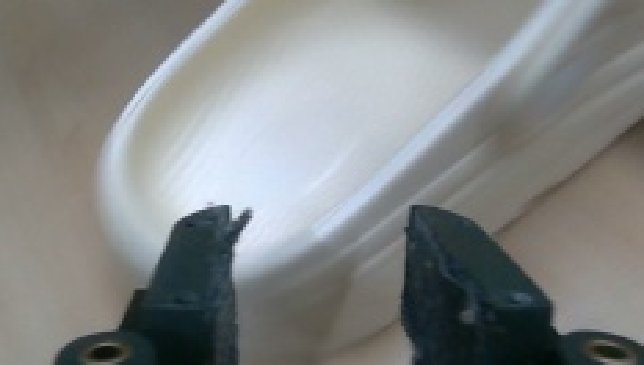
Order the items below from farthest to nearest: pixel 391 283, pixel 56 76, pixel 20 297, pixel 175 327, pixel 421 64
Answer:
pixel 56 76 → pixel 421 64 → pixel 20 297 → pixel 391 283 → pixel 175 327

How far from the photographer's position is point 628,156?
0.19 m

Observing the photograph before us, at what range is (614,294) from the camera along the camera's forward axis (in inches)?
6.39

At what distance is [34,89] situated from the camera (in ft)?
0.78

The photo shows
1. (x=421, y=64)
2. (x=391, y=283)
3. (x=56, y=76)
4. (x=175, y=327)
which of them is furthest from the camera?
(x=56, y=76)

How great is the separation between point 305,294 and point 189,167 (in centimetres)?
6.9

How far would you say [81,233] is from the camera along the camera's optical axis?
0.19 meters

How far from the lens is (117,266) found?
0.18 m

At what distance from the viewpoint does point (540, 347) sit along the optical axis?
0.237 ft

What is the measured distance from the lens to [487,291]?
0.243 feet

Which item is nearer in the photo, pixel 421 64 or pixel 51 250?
pixel 51 250

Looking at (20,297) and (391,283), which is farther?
(20,297)

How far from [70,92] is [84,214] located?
62 mm

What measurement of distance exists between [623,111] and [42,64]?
215 mm

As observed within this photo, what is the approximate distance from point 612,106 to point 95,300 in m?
0.16

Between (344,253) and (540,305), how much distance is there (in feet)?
0.24

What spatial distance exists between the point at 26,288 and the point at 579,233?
0.17 m

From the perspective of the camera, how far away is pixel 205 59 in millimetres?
209

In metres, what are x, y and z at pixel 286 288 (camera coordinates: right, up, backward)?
(-0.009, -0.026, -0.144)

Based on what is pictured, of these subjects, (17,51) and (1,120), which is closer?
(1,120)

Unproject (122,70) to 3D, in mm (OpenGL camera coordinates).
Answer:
(-80, 45, -238)

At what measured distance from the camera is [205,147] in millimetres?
197

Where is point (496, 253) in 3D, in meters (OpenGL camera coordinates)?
(0.024, -0.010, -0.085)
